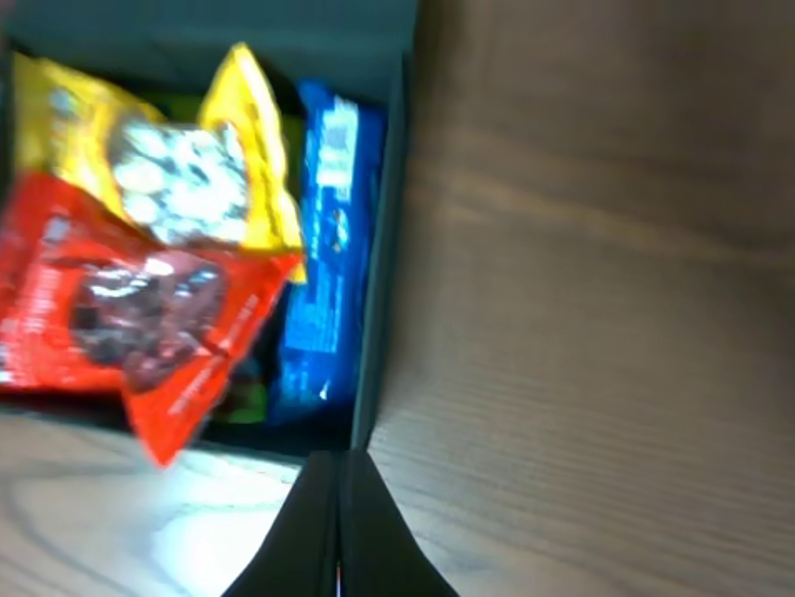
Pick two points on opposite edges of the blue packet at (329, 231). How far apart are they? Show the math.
Real size ≈ 15.6 cm
Opposite edges: (313, 413), (342, 99)
Size in the image = √((342 - 313)² + (413 - 99)²) = 315 px
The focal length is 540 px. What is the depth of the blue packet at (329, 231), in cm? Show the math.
Depth = focal length × real size / size in the image = 540 × 15.6 / 315 = 26.7 cm
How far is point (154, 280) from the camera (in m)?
0.252
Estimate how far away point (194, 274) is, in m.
0.251
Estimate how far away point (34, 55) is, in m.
0.274
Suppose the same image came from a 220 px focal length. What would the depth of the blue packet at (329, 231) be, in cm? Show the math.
Depth = focal length × real size / size in the image = 220 × 15.6 / 315 = 10.9 cm
